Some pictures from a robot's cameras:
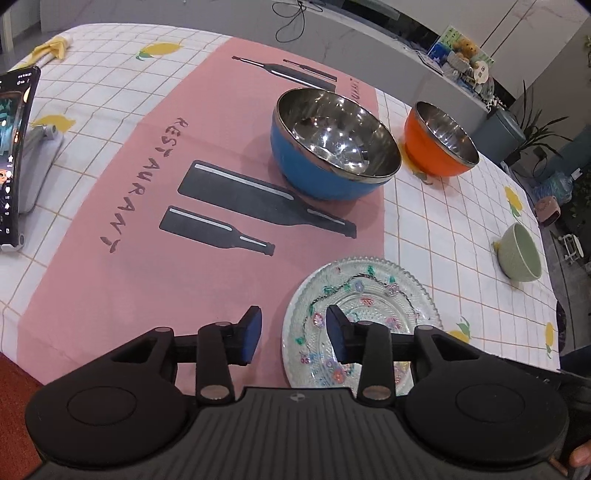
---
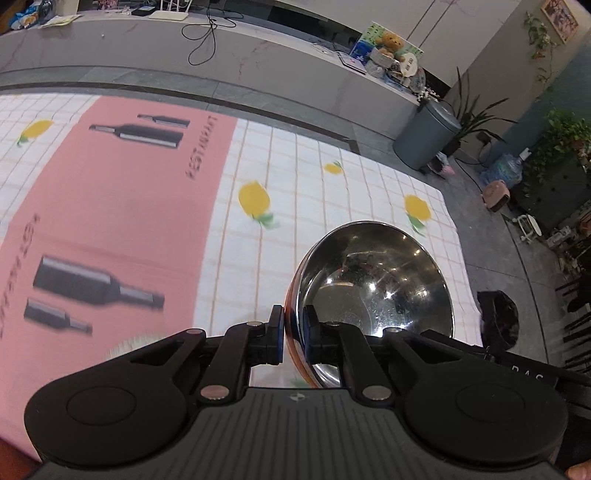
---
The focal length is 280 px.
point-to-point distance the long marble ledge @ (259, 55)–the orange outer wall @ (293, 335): 1.418 meters
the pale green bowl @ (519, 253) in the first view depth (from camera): 0.302 meters
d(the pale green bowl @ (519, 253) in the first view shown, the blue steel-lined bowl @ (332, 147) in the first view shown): 0.307 meters
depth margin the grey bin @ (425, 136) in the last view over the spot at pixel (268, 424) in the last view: 1.286 meters
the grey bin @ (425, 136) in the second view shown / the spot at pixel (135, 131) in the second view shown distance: 1.441 meters
